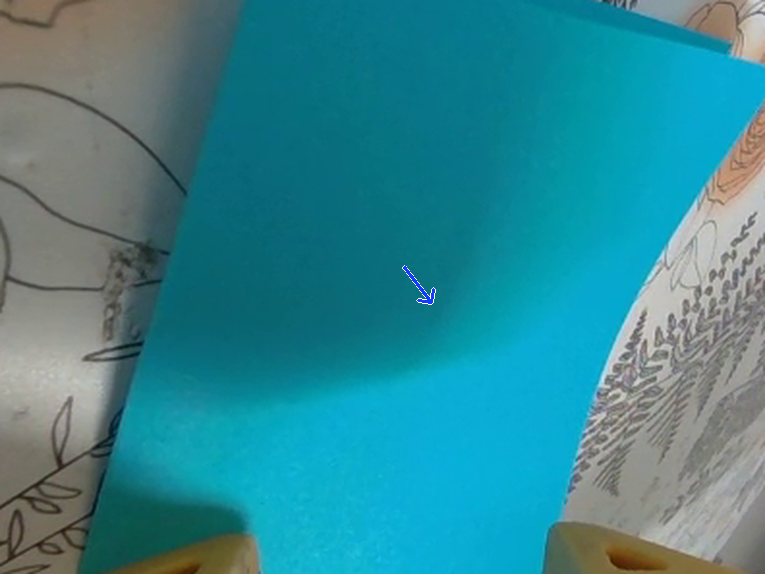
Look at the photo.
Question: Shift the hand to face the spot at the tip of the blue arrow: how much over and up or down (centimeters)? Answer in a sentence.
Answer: Depth aside, aligning with the spot at the tip of the blue arrow needs a move of 0.4cm right and 3.1cm up.

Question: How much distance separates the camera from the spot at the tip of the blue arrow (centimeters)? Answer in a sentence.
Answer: In camera coordinates, the spot at the tip of the blue arrow has a depth of 8.9cm.

